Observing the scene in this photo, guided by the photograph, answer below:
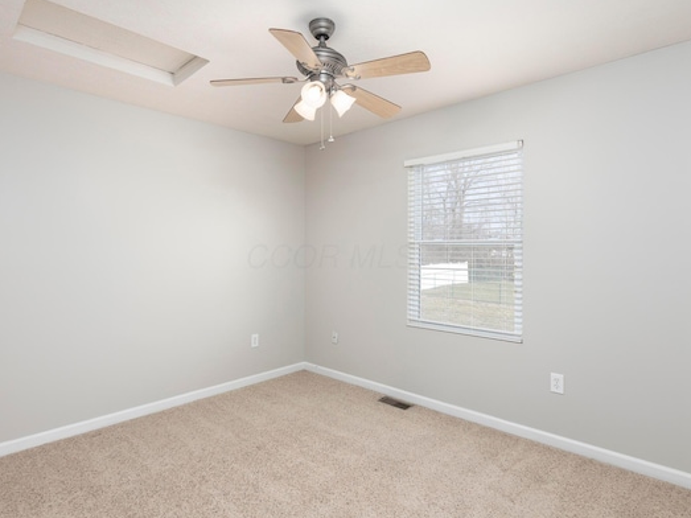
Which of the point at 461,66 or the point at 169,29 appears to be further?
the point at 461,66

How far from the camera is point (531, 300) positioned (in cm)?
288

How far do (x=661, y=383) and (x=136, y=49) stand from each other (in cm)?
366

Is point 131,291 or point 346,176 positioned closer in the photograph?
point 131,291

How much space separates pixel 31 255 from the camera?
266 cm

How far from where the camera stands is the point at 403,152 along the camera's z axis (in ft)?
11.7

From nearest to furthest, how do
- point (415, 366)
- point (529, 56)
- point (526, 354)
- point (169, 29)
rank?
point (169, 29), point (529, 56), point (526, 354), point (415, 366)

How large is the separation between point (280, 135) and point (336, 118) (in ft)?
2.40

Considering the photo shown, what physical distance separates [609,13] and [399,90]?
126cm

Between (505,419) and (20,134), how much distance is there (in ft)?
12.6

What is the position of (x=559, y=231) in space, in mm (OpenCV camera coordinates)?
(1404, -180, 2756)

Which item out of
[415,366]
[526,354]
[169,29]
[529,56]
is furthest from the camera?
[415,366]

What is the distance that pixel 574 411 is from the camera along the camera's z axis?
270 centimetres

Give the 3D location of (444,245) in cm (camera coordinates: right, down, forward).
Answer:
(80, -11, 337)

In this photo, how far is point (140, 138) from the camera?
125 inches

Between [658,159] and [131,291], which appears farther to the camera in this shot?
[131,291]

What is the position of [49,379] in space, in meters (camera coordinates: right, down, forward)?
(-2.03, 0.83, 2.74)

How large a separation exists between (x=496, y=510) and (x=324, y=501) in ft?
2.85

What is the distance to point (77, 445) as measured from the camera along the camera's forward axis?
268 cm

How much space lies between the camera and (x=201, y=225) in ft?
11.8

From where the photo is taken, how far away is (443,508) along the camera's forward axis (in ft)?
6.93

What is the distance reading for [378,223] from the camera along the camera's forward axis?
3.78 m

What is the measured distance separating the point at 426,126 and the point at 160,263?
2468 mm
